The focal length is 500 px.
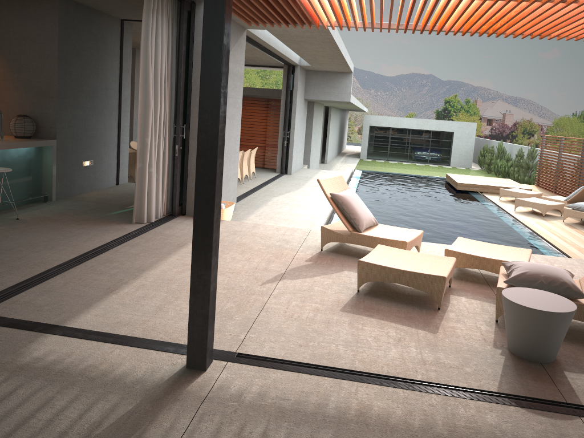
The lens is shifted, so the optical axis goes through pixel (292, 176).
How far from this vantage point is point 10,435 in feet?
7.47

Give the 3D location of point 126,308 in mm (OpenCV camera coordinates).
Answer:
(-1249, 999, 3811)

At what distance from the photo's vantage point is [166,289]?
4267 millimetres

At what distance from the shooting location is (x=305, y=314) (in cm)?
395

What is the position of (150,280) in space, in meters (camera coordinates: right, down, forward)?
(-1.25, 0.92, 4.46)

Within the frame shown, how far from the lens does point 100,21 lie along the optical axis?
820 centimetres

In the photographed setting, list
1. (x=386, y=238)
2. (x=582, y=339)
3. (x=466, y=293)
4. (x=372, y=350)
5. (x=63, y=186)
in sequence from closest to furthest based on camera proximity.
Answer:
(x=372, y=350), (x=582, y=339), (x=466, y=293), (x=386, y=238), (x=63, y=186)

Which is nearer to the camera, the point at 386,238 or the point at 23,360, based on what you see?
the point at 23,360

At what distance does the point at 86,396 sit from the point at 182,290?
1.67 metres

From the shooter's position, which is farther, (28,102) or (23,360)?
(28,102)

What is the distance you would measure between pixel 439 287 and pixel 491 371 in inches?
40.8

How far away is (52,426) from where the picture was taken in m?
2.36

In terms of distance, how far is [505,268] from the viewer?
459 centimetres

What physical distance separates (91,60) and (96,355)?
616 cm

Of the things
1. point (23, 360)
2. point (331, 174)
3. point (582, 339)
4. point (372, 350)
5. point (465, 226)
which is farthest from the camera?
point (331, 174)

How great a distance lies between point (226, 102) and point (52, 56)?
550cm

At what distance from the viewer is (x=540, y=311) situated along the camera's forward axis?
330 centimetres

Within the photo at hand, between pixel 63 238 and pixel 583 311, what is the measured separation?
16.5 feet

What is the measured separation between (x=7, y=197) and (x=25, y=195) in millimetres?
356

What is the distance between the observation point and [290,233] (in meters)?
6.57

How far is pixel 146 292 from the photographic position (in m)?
4.17

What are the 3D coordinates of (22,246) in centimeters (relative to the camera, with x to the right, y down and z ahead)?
(-274, 71, 512)

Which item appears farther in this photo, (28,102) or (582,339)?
(28,102)
